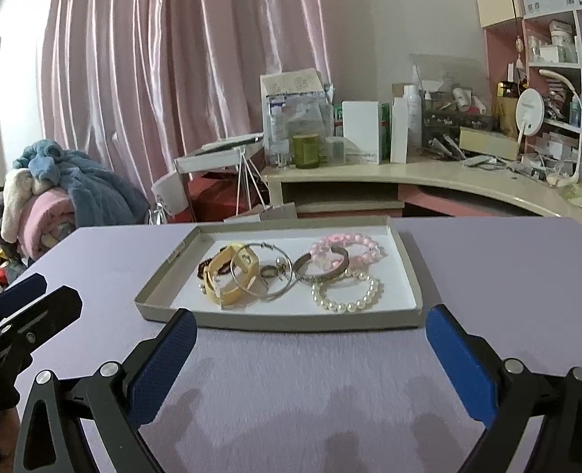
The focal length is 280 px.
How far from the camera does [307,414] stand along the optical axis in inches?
6.84

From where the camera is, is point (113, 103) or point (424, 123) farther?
point (113, 103)

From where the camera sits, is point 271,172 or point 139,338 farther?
point 271,172

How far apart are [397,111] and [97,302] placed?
82.9 centimetres

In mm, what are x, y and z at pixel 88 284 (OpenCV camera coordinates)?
(-329, 78, 354)

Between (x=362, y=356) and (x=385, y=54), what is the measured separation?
1.095 meters

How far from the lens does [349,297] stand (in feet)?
0.918

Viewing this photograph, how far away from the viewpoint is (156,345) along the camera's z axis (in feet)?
0.272

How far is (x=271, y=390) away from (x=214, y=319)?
0.090 metres

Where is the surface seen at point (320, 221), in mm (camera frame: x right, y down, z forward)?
(43, -22, 396)

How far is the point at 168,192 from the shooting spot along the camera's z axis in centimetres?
71.2

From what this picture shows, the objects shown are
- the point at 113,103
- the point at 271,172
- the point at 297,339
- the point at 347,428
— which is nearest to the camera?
the point at 347,428

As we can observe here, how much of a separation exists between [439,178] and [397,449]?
663 mm

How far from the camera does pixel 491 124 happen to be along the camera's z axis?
81.0 cm

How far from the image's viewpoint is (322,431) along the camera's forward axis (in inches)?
6.26

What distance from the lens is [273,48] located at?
0.903 metres

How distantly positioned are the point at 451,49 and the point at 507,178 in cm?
64.3

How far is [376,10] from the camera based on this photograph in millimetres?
782

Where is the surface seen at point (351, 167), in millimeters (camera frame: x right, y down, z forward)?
(170, -194, 752)

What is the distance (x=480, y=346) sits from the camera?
0.070m

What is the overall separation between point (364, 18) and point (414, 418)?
1.199 meters

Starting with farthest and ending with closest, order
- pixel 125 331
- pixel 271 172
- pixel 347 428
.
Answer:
pixel 271 172, pixel 125 331, pixel 347 428

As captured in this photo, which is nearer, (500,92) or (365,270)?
(365,270)
